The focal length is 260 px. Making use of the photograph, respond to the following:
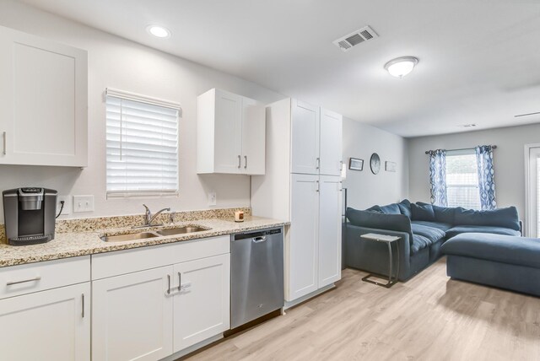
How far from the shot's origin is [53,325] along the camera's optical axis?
1.41 meters

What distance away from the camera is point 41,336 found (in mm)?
1374

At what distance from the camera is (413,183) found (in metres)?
6.88

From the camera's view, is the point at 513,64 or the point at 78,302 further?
the point at 513,64

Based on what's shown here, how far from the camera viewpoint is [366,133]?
537cm

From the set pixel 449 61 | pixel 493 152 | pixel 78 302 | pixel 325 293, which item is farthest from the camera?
pixel 493 152

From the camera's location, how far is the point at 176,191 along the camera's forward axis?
2.52 m

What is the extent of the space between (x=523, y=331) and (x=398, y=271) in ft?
4.19

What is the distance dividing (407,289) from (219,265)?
2.49 meters

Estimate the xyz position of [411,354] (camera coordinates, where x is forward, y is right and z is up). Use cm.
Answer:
(200, 108, -133)

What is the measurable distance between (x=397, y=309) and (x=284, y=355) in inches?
55.8

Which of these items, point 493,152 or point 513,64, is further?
point 493,152

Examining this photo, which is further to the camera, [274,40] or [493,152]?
[493,152]

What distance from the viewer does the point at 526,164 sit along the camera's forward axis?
17.3ft

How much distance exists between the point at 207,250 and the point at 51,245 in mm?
951

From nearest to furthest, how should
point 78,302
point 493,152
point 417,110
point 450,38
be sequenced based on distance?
point 78,302 → point 450,38 → point 417,110 → point 493,152

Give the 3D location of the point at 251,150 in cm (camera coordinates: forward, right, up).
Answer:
(275, -19, 31)

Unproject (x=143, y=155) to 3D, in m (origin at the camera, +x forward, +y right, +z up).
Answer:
(2.35, -1.14, 0.22)

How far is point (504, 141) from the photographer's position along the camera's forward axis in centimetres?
554

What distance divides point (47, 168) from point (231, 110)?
5.03ft

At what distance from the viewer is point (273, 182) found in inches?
111

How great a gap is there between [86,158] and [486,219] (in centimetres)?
658

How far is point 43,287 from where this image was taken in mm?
1372
